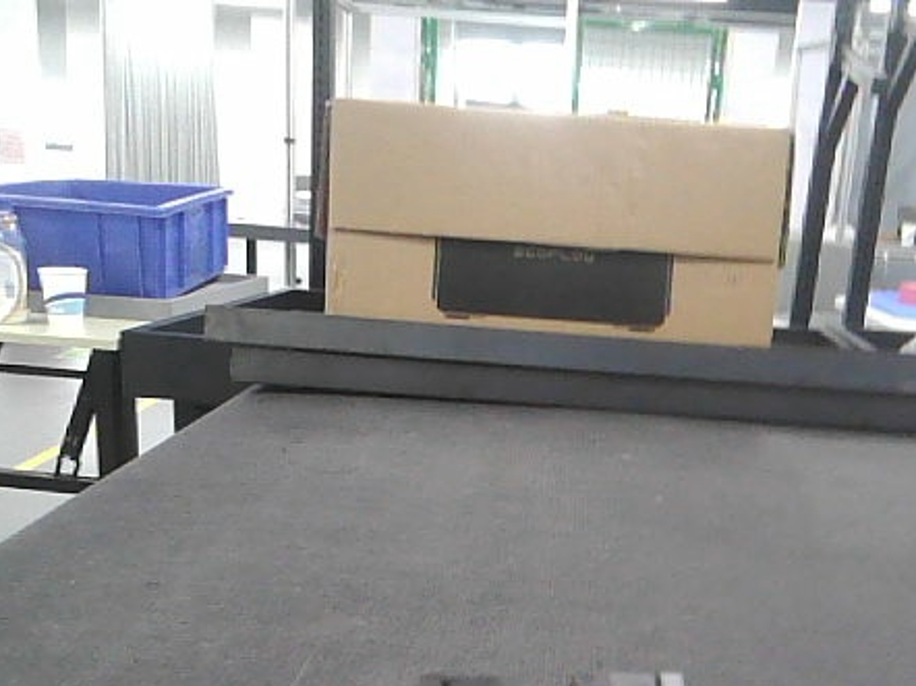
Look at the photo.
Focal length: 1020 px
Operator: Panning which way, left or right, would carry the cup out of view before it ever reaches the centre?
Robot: right
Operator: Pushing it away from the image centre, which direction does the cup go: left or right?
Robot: left
